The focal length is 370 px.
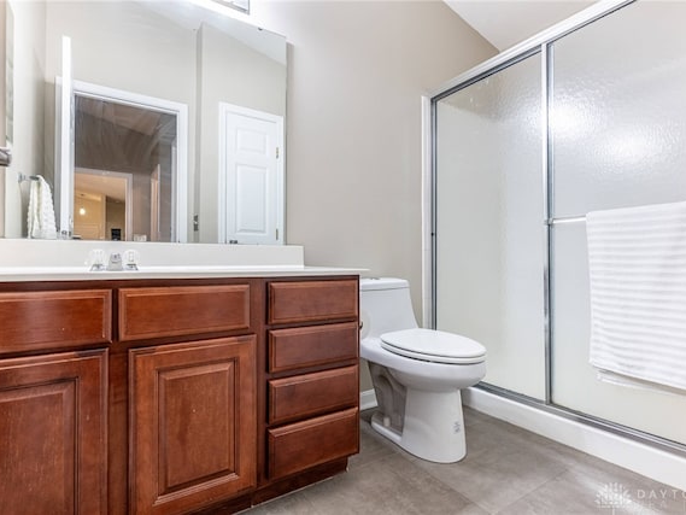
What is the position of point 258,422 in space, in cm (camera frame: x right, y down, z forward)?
(-26, 52, 117)

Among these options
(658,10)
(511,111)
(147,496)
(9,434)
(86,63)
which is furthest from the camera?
(511,111)

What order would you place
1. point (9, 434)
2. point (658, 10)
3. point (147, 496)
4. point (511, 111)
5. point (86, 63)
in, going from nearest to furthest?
point (9, 434) < point (147, 496) < point (86, 63) < point (658, 10) < point (511, 111)

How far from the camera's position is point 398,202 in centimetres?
223

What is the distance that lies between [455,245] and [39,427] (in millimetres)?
2062

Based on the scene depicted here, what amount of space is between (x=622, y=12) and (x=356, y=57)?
1226mm

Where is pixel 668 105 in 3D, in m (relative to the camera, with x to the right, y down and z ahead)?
(1.34, -0.63, 1.54)

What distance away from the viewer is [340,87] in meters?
2.00

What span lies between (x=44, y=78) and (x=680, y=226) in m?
2.33

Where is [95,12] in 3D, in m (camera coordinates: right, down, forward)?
(-0.91, -0.91, 1.38)

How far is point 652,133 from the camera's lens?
5.18ft

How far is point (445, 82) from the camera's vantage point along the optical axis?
7.77 feet

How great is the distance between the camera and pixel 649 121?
1591 mm

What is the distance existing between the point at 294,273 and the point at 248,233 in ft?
1.71

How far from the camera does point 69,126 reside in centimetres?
134

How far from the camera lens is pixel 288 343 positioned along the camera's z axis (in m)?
1.23

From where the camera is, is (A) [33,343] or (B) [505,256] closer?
(A) [33,343]

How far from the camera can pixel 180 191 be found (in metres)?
1.52

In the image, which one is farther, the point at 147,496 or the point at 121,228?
the point at 121,228

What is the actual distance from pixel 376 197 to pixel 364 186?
102 mm

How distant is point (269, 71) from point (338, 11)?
1.88 ft

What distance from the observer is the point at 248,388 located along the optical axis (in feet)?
3.78
